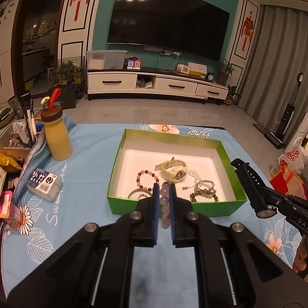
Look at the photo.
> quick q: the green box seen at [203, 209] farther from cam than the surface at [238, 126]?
No
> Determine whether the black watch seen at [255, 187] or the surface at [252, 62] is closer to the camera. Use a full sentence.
Measured from the camera, the closer of the black watch seen at [255, 187] and the surface at [252, 62] is the black watch seen at [255, 187].
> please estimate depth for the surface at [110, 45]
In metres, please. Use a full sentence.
The distance from the camera to the surface at [110, 45] is 1.45 meters.
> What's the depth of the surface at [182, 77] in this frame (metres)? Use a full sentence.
The camera sees the surface at [182, 77] at a depth of 1.68 meters.
